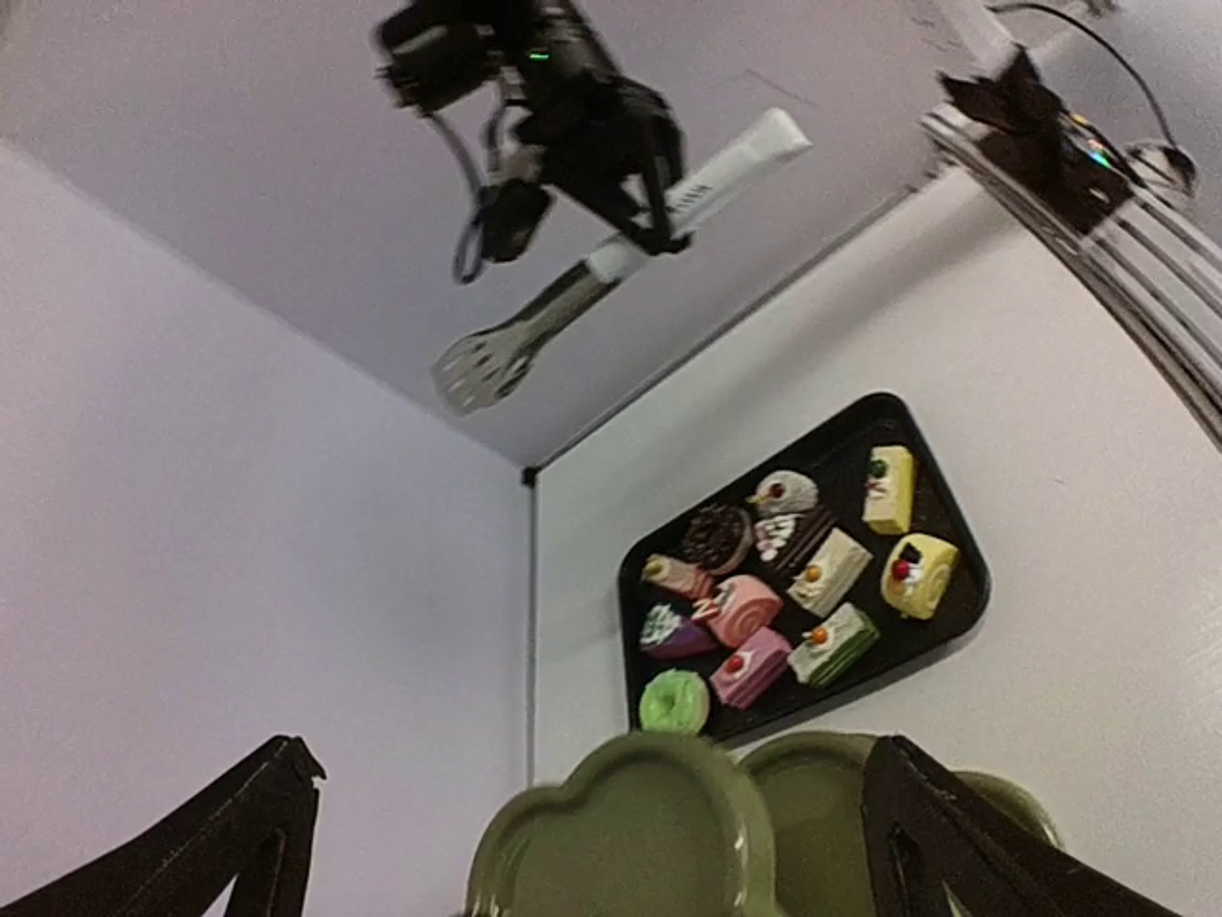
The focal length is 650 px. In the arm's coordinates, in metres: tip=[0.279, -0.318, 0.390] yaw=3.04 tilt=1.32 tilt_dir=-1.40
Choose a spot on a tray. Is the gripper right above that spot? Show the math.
Tray: at (655, 830)
Where the gripper would land: (1047, 830)
Offset right in the image: about -0.106 m
Offset up in the image: about 0.022 m
Image right, in the arm's axes = (cos(yaw), sin(yaw)) = (cos(3.04), sin(3.04)) = (-0.995, 0.101)
Image up, in the arm's axes = (-sin(yaw), cos(yaw)) = (-0.101, -0.995)
Move = offset right * image right + offset up * image up = -0.106 * (-0.995, 0.101) + 0.022 * (-0.101, -0.995) = (0.103, -0.033) m
Target = tip + move = (0.279, -0.318) + (0.103, -0.033) = (0.382, -0.351) m
Length of the move = sqrt(0.103^2 + (-0.033)^2) = 0.108 m
Lined up (within 0.02 m)? 0.108 >= 0.02, so no
